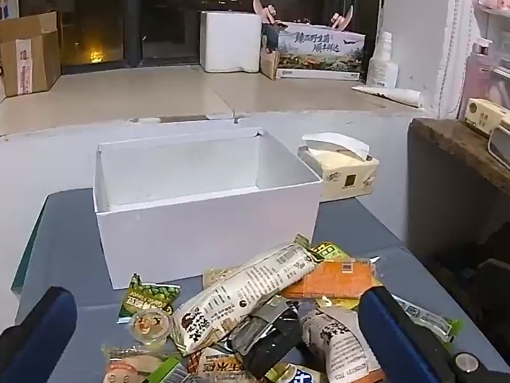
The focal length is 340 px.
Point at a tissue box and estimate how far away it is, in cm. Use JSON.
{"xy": [342, 159], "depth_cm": 58.5}
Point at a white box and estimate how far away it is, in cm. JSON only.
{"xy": [190, 204], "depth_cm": 38.1}
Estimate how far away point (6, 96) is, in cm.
77.2
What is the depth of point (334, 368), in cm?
23.6
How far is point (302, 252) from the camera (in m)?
0.351
